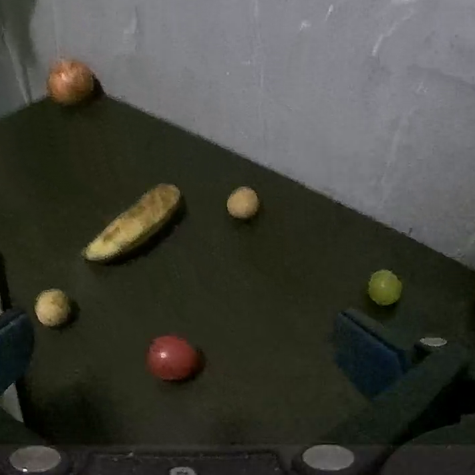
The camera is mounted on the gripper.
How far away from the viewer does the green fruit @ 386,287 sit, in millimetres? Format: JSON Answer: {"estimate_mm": 329}
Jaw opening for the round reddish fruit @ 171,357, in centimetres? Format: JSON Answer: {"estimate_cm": 3.4}
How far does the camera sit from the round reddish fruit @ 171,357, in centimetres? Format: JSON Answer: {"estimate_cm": 30.5}
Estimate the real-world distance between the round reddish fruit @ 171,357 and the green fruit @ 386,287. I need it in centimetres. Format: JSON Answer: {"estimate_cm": 15.7}
